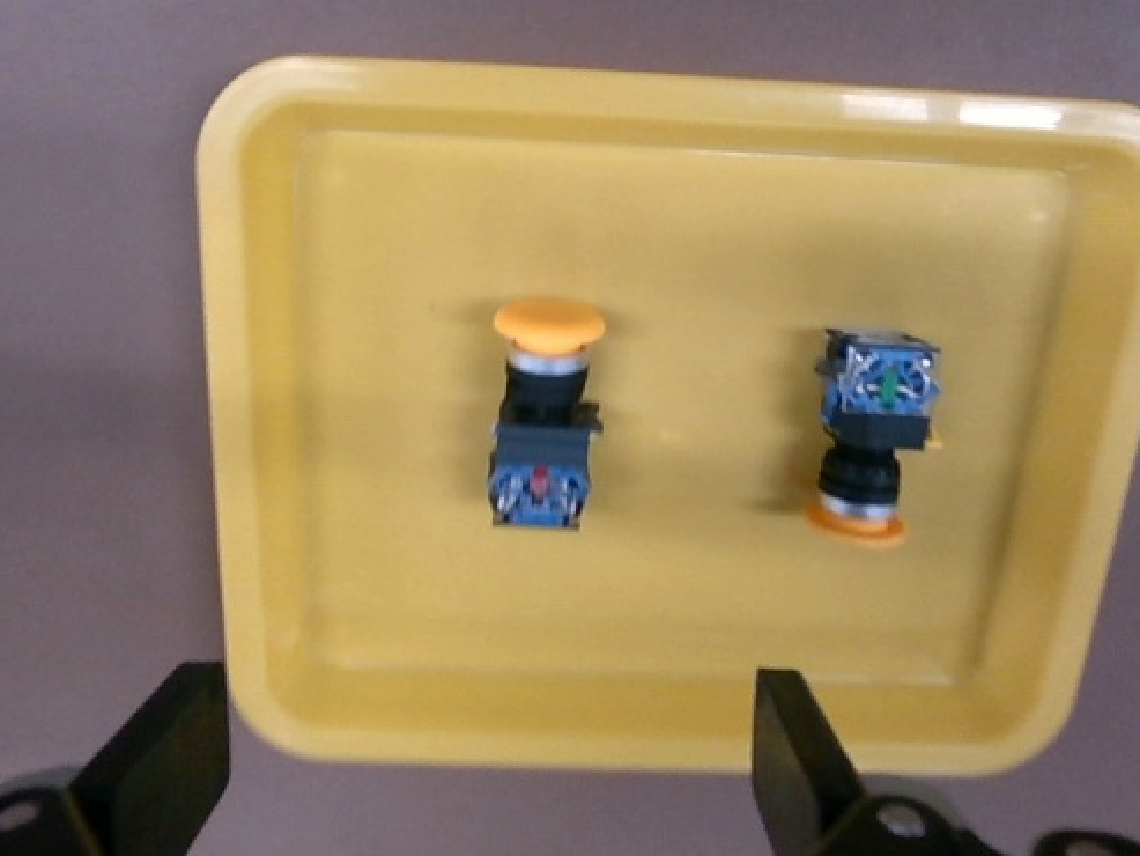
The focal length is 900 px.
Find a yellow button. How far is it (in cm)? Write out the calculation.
Location: (544, 325)
Opposite edges: (496, 327), (604, 327)
Apparent size = 604 − 496 = 108 px
Real size ≈ 3.8 cm
Distance from the camera = focal length × real size / apparent size = 900 × 3.8 / 108 = 31.7 cm
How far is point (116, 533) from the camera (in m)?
0.353
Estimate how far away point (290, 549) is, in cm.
34.7
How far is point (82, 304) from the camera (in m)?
0.328
